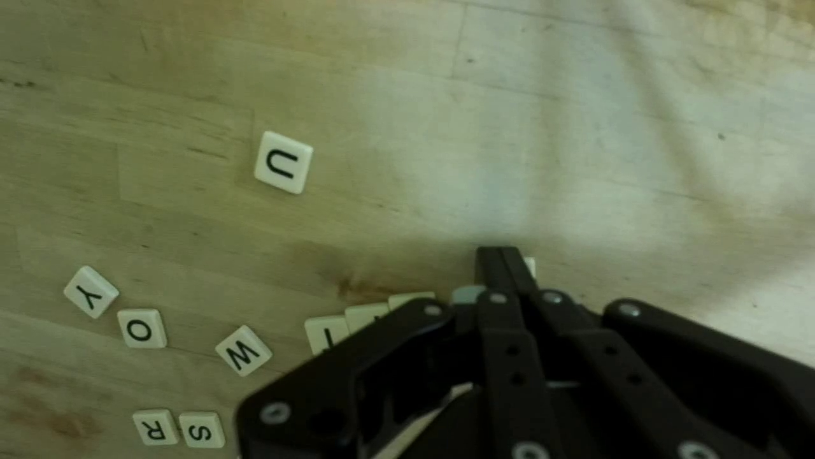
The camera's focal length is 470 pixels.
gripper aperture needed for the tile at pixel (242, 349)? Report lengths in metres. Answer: Maybe 0.019 m.
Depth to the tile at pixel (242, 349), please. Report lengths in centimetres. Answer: It's 20.3 cm away.
